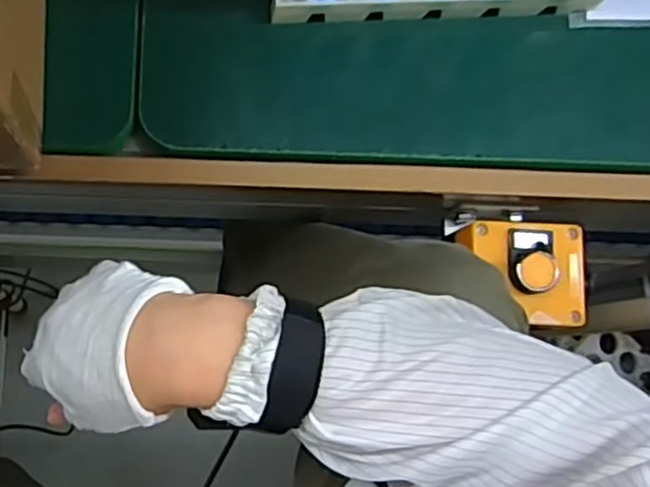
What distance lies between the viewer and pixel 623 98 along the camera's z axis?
57.6 cm

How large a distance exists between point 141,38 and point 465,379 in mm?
328

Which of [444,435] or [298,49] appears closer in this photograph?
[444,435]

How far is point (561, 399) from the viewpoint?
1.199 ft

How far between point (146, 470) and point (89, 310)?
3.185 ft

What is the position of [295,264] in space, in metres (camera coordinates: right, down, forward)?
(-0.030, 0.018, 0.596)

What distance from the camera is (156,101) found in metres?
0.49

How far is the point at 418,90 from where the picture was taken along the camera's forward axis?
549 millimetres

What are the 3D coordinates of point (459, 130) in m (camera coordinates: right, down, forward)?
(0.093, -0.083, 0.544)

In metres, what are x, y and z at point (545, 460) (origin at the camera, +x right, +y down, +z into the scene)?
(0.101, 0.104, 0.352)

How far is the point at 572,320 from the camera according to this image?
53.5 cm

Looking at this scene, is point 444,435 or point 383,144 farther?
point 383,144

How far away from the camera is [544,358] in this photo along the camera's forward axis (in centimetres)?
38.8

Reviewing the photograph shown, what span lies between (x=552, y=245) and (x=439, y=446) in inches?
9.22

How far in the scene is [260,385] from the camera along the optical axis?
12.81 inches

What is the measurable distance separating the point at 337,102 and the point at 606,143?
200mm

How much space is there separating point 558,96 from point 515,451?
0.31m

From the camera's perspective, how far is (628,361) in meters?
1.10

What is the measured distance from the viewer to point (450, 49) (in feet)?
1.85

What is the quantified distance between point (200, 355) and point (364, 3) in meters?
0.30
